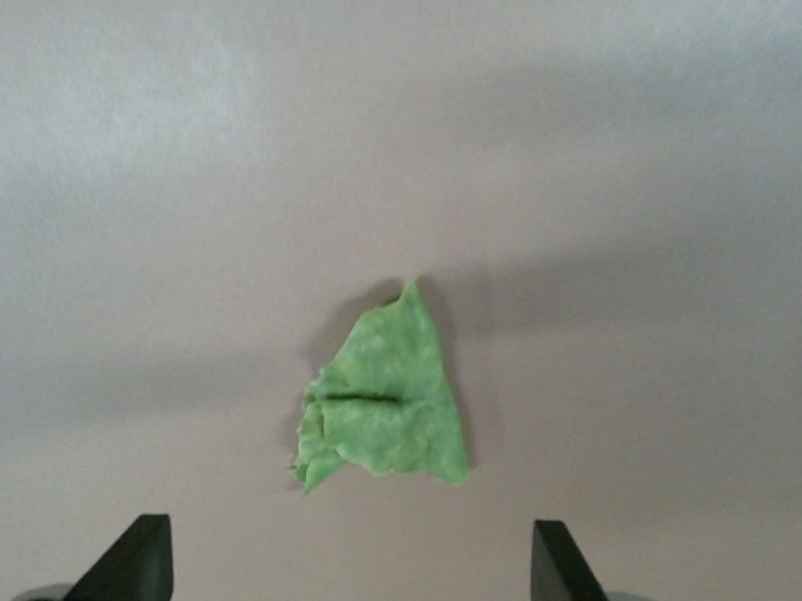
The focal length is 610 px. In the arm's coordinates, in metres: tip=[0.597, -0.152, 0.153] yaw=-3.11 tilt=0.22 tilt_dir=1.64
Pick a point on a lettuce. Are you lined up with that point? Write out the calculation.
Lettuce: at (384, 398)
Going straight down, the gripper lands at: (366, 364)
Gap right in the picture ≈ 0.008 m
Gap up in the picture ≈ -0.022 m
Picture right, in the arm's axes = (cos(yaw), sin(yaw)) = (cos(-3.11), sin(-3.11)) = (-1.000, -0.032)
Picture up, in the arm's axes = (-sin(yaw), cos(yaw)) = (0.032, -1.000)
Move = gap right * picture right + gap up * picture up = 0.008 * (-1.000, -0.032) + (-0.022) * (0.032, -1.000) = (-0.009, 0.022) m
Goal = tip + move = (0.597, -0.152) + (-0.009, 0.022) = (0.588, -0.130) m
Distance to move = sqrt((-0.009)^2 + 0.022^2) = 0.024 m
Lined up (within 0.02 m)? 0.024 >= 0.02, so no
